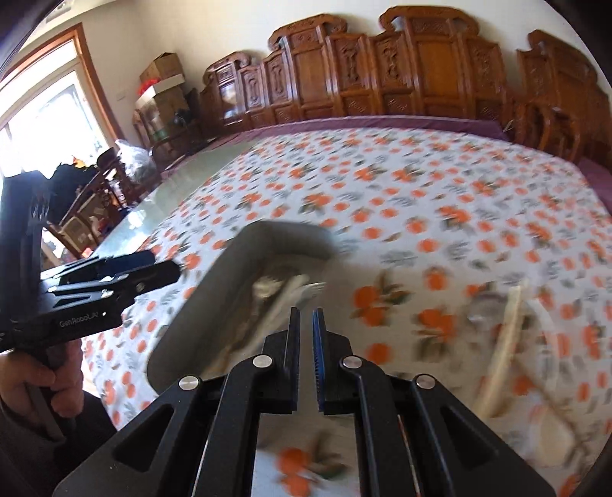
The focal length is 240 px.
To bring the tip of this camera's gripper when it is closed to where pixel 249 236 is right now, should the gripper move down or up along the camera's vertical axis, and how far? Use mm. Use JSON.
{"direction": "up", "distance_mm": 62}

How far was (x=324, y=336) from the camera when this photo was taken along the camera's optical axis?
0.097 meters

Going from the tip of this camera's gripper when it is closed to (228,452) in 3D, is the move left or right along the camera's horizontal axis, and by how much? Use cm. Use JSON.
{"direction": "left", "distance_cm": 2.0}

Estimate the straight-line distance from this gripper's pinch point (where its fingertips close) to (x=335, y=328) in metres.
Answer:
0.088

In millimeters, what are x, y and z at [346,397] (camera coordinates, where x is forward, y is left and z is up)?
(66, -14, -45)

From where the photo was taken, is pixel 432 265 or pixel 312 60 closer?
pixel 432 265

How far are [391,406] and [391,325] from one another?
149 mm

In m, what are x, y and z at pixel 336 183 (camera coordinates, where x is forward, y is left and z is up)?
(0.384, -0.053, 0.126)

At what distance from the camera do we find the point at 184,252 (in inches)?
14.51

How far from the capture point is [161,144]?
1.391 metres

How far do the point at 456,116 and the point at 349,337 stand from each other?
119.4 centimetres

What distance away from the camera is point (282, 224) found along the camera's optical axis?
0.255 meters

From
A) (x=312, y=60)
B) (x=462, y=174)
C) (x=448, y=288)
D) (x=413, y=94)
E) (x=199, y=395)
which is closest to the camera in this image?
(x=199, y=395)

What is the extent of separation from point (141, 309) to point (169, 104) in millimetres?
1919

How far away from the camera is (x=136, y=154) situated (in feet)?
4.667

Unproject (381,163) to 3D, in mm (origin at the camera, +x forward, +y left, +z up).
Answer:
(400, -143, 177)

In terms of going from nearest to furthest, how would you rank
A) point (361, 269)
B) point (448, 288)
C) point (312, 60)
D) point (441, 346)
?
point (441, 346), point (448, 288), point (361, 269), point (312, 60)

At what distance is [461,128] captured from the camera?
0.708 metres

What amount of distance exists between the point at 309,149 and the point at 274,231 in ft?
1.179

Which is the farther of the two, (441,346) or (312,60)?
(312,60)

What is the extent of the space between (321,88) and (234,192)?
41.52 inches

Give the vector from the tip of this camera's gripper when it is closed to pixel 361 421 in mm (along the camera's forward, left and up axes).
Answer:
(-75, -15, -10)

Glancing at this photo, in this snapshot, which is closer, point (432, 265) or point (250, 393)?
point (250, 393)

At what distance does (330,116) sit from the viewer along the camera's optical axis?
3.828 feet

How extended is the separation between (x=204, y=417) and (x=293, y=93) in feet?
5.035

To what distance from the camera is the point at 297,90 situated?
1.154 meters

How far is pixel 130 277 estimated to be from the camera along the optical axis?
4.77 inches
